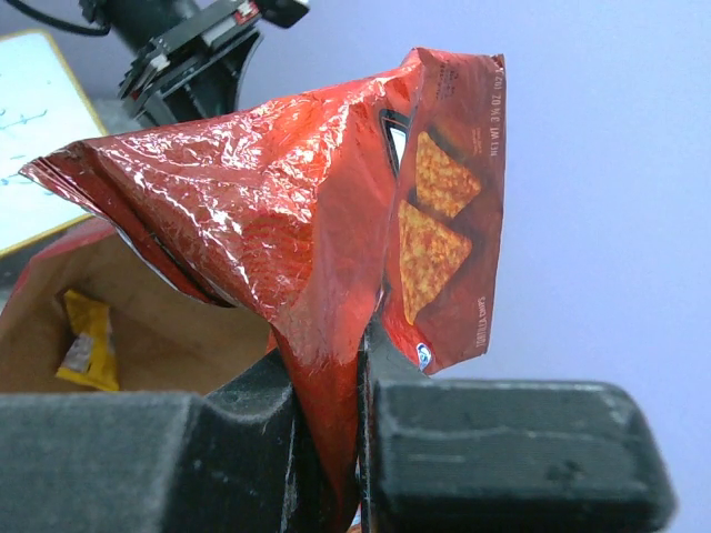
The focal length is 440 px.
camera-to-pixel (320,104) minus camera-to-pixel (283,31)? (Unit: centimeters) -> Roughly -71.1cm
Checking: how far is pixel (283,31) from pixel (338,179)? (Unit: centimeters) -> Roughly 84.4cm
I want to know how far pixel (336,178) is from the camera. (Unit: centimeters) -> Roughly 9.1cm
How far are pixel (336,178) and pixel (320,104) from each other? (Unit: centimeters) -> Roughly 2.2cm
